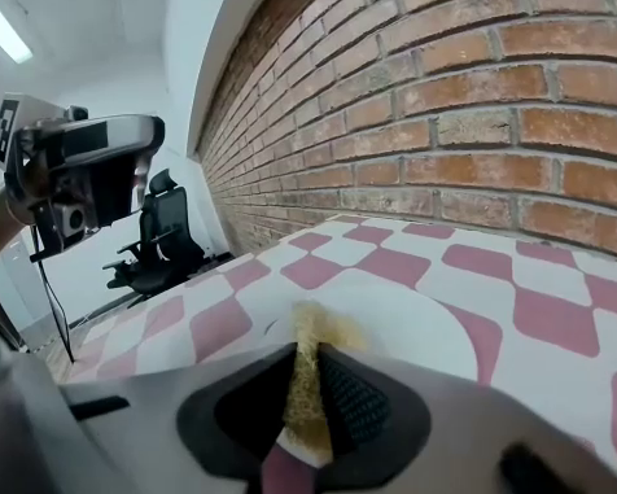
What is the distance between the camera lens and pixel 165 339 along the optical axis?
0.613ft

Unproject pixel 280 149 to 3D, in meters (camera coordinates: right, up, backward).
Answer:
(-0.097, 0.340, -0.637)

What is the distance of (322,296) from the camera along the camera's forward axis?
20.1 cm

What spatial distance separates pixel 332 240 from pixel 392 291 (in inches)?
7.36

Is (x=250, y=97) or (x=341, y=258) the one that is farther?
(x=250, y=97)

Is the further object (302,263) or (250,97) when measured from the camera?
(250,97)

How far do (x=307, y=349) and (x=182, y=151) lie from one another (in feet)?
9.359

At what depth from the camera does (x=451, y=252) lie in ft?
0.742

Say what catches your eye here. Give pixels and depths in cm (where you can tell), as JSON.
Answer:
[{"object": "yellowish sponge", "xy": [307, 392], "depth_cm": 9.3}, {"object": "brick wall", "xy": [512, 113]}, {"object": "plate", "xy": [414, 320], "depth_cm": 14.2}, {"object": "black office chair", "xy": [167, 232]}]

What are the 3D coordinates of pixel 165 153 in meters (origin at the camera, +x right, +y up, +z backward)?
(-1.808, 1.192, -2.008)

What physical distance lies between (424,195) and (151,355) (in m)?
0.465

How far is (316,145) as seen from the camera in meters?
0.490

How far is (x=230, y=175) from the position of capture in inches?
49.05

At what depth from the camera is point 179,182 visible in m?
2.164

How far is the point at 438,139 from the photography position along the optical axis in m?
0.254

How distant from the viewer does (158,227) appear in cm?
153.7

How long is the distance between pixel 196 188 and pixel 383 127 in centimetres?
256.7
